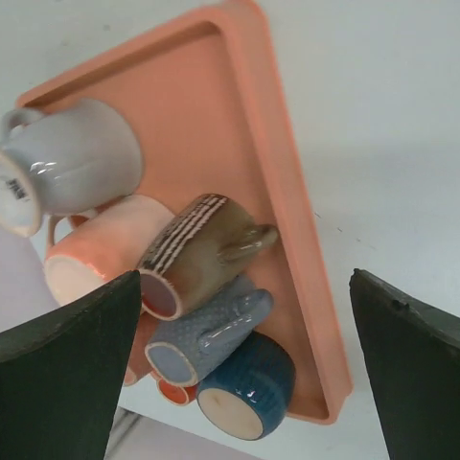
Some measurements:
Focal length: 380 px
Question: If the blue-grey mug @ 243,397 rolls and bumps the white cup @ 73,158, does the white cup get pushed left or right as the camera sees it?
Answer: left

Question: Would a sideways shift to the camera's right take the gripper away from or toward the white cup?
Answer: away from

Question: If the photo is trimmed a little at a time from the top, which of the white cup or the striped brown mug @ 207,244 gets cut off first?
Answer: the white cup

